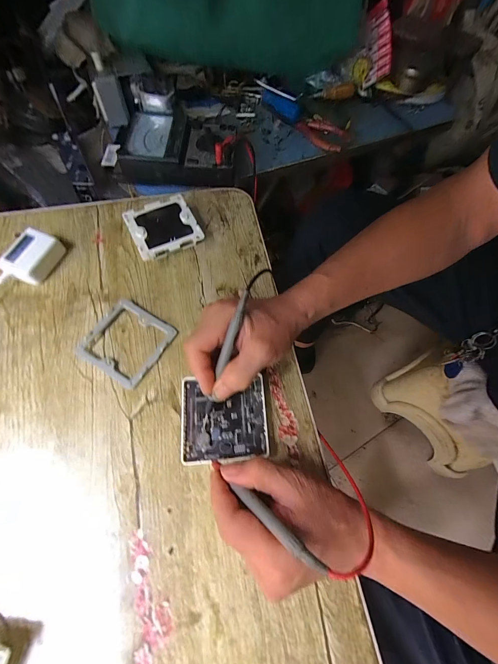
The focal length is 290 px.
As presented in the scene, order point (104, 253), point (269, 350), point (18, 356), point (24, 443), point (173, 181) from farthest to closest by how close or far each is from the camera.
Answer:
point (173, 181), point (104, 253), point (18, 356), point (24, 443), point (269, 350)

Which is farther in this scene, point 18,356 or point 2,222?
point 2,222

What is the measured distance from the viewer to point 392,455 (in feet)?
2.419

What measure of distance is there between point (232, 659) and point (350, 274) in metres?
0.364

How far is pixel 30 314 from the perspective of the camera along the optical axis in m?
0.354

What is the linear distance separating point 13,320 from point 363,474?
0.773 metres

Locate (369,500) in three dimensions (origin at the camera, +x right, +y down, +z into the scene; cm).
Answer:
(29.8, 41.3, 68.1)

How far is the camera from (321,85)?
0.555m

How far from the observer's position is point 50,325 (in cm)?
34.8

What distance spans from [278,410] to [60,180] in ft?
2.406

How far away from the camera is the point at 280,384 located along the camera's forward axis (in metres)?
0.324

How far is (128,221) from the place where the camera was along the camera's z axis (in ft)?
1.237

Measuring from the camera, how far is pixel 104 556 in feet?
0.853

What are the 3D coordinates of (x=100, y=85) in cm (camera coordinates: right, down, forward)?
(-22.5, -37.5, 45.0)

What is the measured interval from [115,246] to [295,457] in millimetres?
354

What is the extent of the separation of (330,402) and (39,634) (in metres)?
0.689

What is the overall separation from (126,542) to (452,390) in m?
0.581

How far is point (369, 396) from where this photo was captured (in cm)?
81.3

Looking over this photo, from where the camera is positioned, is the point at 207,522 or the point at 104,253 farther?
the point at 104,253

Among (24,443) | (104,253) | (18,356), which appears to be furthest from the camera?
(104,253)

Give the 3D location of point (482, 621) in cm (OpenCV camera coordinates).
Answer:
(16.3, 20.3, 19.0)

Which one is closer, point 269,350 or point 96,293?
point 269,350

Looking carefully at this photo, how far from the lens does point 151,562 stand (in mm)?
257
